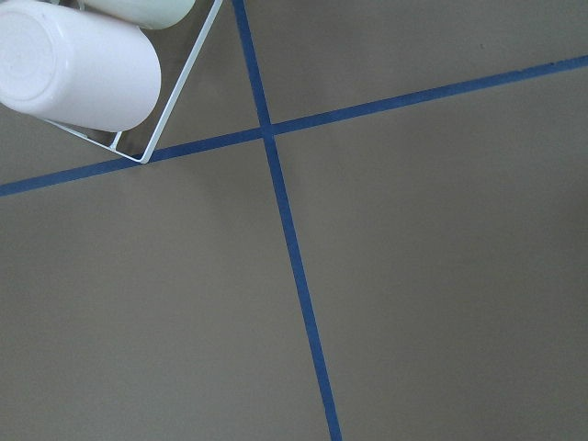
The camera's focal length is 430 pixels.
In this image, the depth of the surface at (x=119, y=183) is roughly 381 millimetres.
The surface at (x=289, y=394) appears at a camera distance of 388 millimetres.
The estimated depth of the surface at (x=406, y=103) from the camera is 386 millimetres.
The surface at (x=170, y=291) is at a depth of 384 millimetres.
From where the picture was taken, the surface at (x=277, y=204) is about 385 millimetres away.
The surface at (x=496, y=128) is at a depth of 388 millimetres.
